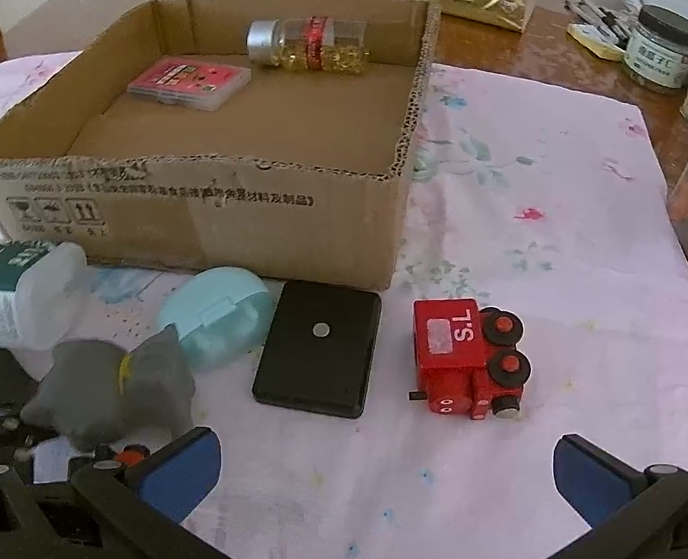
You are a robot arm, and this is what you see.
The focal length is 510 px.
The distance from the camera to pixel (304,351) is 238 mm.
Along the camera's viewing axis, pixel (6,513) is 70 mm out.
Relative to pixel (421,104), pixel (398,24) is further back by 127 mm.
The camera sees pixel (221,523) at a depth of 194 mm.
